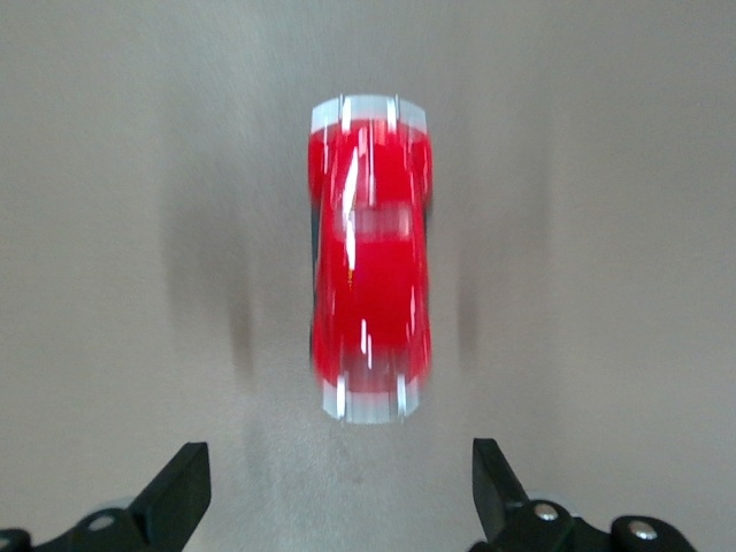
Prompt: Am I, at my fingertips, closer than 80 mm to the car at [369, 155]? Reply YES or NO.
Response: NO.

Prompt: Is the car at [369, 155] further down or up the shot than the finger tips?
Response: Up.

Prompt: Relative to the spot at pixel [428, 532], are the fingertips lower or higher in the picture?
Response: Higher.

